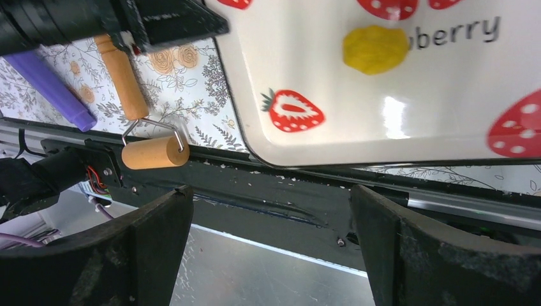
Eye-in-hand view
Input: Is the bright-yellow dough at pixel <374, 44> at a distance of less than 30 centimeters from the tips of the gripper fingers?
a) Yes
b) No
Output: a
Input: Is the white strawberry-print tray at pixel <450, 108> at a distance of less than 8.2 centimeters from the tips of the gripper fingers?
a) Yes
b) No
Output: b
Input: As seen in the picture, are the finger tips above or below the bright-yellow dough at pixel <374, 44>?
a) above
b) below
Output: b
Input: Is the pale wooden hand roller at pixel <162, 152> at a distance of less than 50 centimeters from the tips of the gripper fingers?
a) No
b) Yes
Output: b
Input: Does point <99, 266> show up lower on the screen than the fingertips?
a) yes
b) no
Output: a
